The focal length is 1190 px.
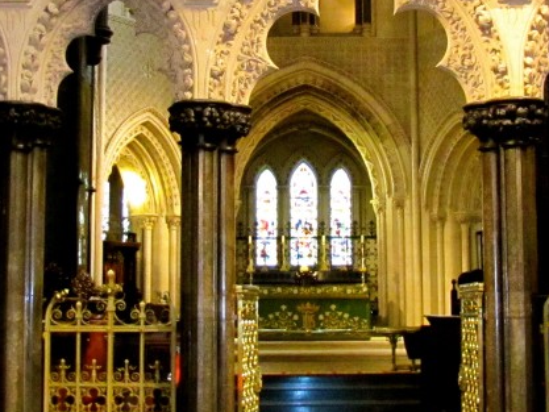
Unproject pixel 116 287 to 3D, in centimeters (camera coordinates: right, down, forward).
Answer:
(-95, 48, 721)

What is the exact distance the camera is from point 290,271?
2550 cm

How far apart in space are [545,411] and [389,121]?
16.1m

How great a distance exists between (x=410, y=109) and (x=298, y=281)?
3.98 meters

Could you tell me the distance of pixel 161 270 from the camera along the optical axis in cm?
2233

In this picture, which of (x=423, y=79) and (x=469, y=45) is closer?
(x=469, y=45)

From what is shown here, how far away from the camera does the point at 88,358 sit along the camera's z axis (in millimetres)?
7943

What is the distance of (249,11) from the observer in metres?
7.23

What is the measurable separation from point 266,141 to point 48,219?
13133 millimetres

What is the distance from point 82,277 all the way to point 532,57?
15.0 ft

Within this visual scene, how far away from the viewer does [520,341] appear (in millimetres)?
7014

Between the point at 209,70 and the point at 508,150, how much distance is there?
73.5 inches

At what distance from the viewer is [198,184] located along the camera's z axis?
23.6 feet

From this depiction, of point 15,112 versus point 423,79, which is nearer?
point 15,112

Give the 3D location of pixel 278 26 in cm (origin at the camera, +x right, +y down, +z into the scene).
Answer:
(8, -360, 2373)

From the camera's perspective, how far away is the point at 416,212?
22514 millimetres

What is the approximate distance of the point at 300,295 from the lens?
2227 cm

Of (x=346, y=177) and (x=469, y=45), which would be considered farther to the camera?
(x=346, y=177)

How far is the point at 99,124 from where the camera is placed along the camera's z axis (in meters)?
18.6

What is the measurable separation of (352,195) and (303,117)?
223 cm

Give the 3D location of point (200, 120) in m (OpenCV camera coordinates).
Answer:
(-0.44, -0.52, 7.18)
